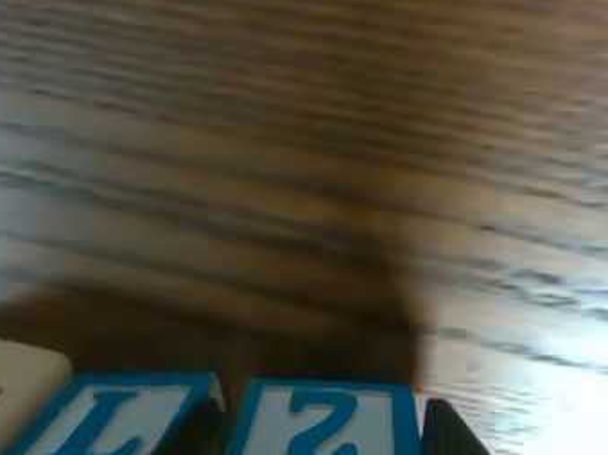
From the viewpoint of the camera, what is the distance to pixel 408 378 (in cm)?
10.5

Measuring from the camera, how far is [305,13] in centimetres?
8.5

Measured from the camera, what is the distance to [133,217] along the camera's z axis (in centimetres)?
10.3

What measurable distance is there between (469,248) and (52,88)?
7.3cm

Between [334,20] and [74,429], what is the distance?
0.08m

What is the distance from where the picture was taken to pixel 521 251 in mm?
92

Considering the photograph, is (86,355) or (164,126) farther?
(86,355)

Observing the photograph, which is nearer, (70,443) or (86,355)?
(70,443)

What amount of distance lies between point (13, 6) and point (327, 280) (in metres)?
0.07

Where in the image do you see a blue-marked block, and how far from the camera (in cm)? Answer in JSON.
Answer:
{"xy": [320, 446], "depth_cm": 8.4}

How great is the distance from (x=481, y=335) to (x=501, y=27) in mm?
50

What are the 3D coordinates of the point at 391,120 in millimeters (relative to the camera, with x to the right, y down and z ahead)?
(13, -16, 88)

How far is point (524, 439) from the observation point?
0.10 m

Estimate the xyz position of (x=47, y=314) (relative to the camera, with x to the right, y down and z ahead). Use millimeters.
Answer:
(-50, 17, 115)

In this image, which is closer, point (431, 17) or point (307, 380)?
point (431, 17)

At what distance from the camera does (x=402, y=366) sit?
0.10 metres

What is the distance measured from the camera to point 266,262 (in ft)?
0.33

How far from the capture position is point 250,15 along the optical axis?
86 mm
